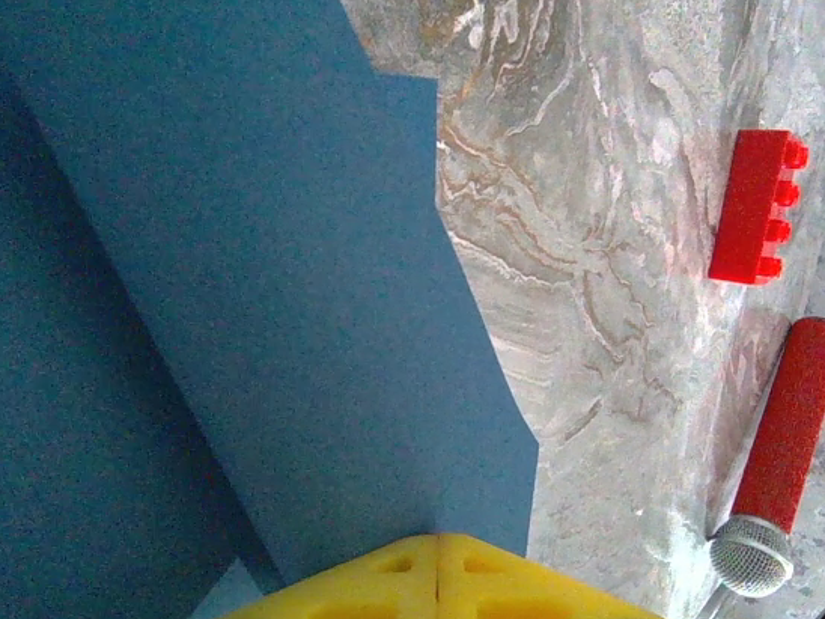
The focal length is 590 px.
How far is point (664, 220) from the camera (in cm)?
20.2
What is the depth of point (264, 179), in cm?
6.1
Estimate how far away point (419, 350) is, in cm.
7.9
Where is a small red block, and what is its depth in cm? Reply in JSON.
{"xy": [768, 157], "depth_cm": 24.2}
